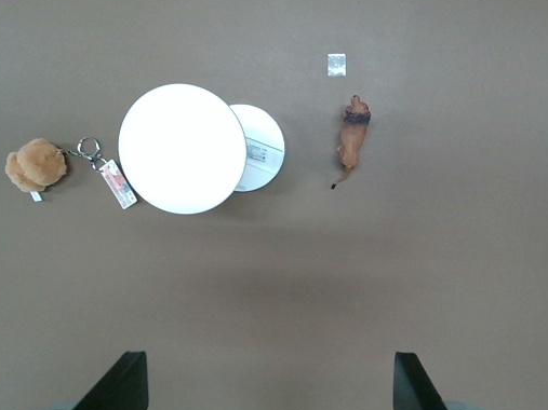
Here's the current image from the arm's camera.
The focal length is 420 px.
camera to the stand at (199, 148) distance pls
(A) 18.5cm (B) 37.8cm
B
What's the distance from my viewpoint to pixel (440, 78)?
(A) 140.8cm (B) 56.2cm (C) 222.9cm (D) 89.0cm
B
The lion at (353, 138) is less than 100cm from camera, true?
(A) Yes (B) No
A
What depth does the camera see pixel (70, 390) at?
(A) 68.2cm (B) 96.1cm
A
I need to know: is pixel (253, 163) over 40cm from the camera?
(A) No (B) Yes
B
